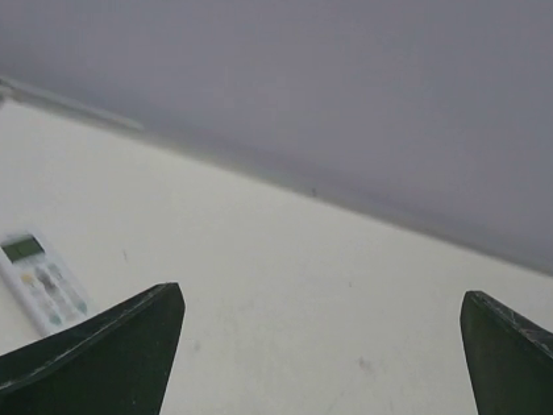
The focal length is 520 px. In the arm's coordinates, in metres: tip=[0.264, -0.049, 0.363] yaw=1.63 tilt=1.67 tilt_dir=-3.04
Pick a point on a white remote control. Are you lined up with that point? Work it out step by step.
White remote control: at (57, 303)
Going straight down, the gripper lands: below the picture
Error right in the picture ≈ -0.122 m
Error up in the picture ≈ 0.196 m
Picture right, in the arm's axes = (cos(yaw), sin(yaw)) = (cos(1.63), sin(1.63)) = (-0.059, 0.998)
Picture up, in the arm's axes = (-sin(yaw), cos(yaw)) = (-0.998, -0.059)
Move = error right × picture right + error up × picture up = -0.122 × (-0.059, 0.998) + 0.196 × (-0.998, -0.059) = (-0.188, -0.133) m
Goal = tip + move = (0.264, -0.049) + (-0.188, -0.133) = (0.076, -0.182) m
Distance to move = √((-0.188)² + (-0.133)²) = 0.230 m
Lined up (within 0.02 m)? 0.230 ≥ 0.02, so no
